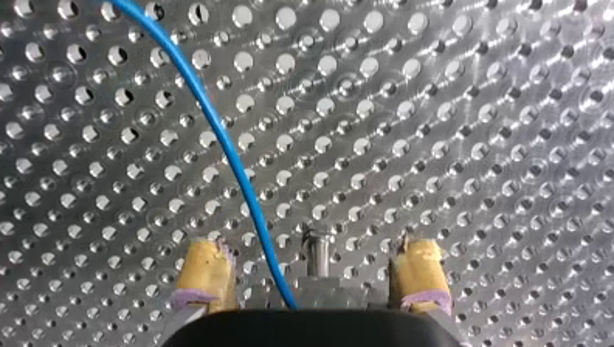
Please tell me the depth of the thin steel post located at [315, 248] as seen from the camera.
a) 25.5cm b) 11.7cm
a) 25.5cm
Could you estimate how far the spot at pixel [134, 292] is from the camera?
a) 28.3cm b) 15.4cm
a) 28.3cm
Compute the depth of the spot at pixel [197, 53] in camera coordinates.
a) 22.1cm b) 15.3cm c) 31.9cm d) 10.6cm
a) 22.1cm
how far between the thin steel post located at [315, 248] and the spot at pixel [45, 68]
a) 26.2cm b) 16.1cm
b) 16.1cm
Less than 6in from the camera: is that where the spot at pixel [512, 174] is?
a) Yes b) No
b) No
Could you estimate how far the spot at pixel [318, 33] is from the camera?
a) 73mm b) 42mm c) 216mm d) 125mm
c) 216mm
